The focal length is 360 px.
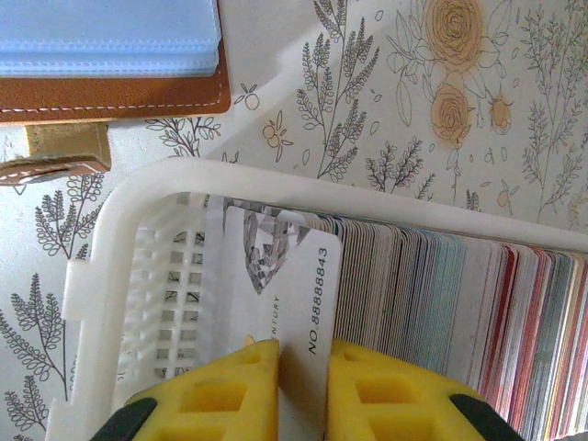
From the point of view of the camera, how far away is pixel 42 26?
0.323 feet

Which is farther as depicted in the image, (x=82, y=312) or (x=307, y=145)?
(x=307, y=145)

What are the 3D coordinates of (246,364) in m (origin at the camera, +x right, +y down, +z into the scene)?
(-0.011, 0.031, 0.078)

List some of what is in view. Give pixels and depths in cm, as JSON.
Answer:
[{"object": "long white basket tray", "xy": [119, 248], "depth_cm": 8.5}, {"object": "end card", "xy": [285, 266], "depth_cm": 8.6}, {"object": "credit cards", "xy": [441, 294], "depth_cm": 11.3}]

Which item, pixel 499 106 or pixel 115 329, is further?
pixel 499 106

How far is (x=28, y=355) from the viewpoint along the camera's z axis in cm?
11.5

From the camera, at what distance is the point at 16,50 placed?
0.318 feet

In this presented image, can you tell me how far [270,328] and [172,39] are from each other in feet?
0.307

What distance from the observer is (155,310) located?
0.418ft

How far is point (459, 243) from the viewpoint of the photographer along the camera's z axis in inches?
4.47

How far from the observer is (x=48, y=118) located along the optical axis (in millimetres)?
104

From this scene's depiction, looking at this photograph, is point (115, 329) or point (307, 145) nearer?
point (115, 329)

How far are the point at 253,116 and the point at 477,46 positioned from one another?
0.423ft

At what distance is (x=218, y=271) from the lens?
0.384ft

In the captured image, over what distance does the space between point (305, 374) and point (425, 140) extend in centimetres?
13.5

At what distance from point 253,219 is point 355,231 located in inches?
1.09

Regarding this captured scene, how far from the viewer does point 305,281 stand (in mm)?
81

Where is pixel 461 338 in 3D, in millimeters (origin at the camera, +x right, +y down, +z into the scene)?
(56, 40, 120)
